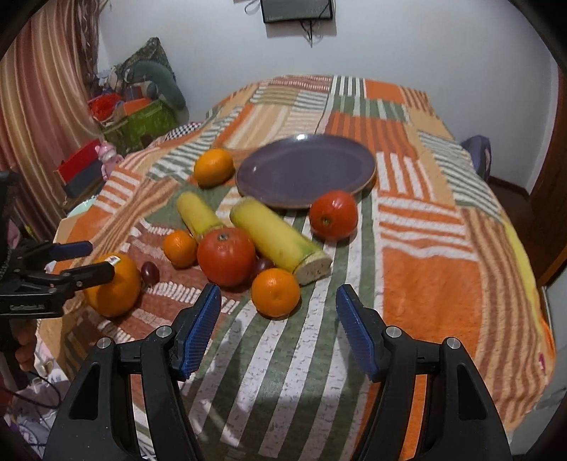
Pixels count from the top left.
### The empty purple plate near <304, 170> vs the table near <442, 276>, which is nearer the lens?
table

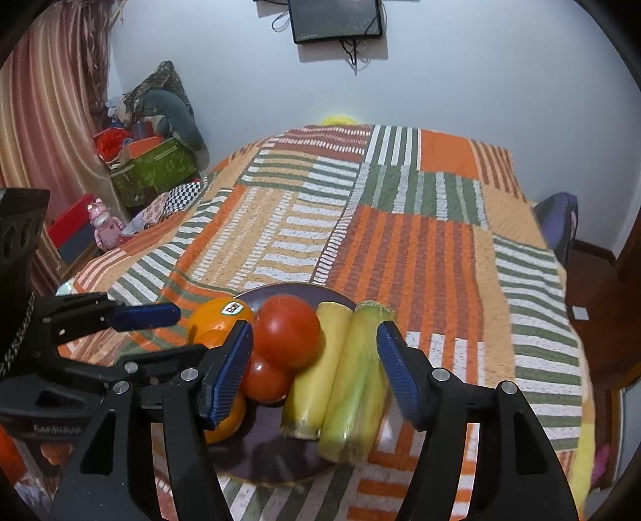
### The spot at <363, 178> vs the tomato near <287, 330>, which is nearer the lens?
tomato near <287, 330>

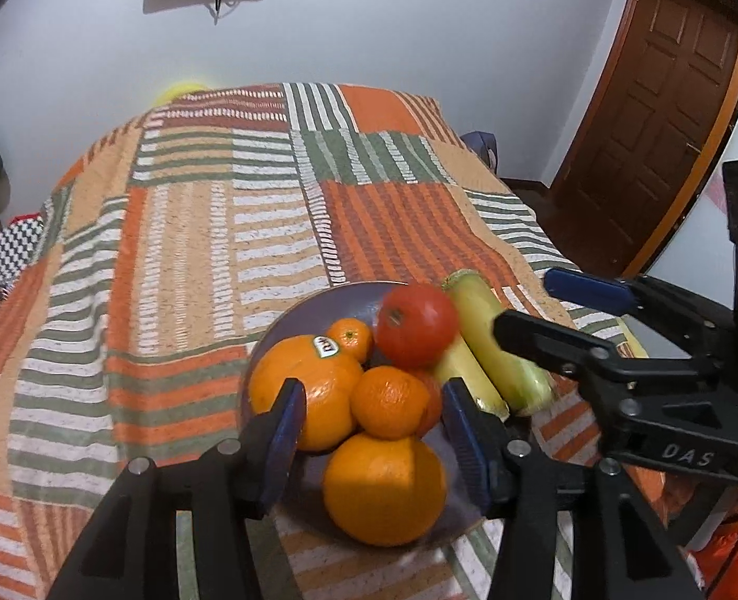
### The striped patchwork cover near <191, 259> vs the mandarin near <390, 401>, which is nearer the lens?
mandarin

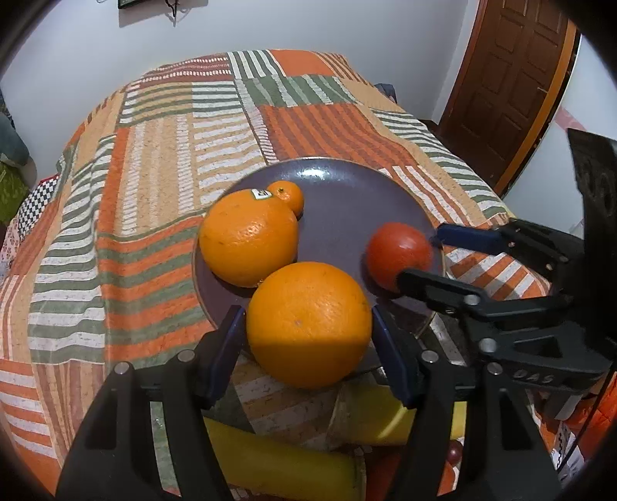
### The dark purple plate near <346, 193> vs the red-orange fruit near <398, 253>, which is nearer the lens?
red-orange fruit

